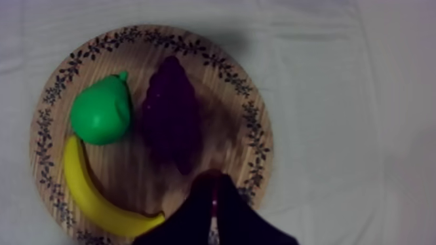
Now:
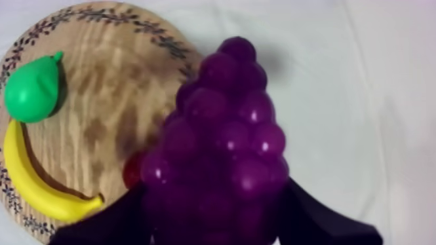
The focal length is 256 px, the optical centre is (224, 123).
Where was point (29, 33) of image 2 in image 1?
[89, 46]
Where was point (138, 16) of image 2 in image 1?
[207, 48]
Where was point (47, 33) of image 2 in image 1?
[110, 49]
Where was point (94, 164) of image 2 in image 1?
[158, 184]
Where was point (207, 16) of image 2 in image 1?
[267, 55]
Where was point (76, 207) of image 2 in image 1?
[141, 224]
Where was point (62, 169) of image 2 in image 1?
[124, 187]
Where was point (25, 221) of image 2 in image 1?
[79, 234]
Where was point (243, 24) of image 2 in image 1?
[296, 66]
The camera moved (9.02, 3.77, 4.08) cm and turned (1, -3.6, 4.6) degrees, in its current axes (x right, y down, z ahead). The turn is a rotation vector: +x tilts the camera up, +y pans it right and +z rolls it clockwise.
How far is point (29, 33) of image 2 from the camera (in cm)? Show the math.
Match in image 1: (89, 46)
Lens distortion: too large to triangulate
Depth ≈ 23.2 cm
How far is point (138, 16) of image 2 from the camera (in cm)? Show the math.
Match in image 1: (207, 48)
Lens distortion: too large to triangulate
Depth ≈ 26.0 cm
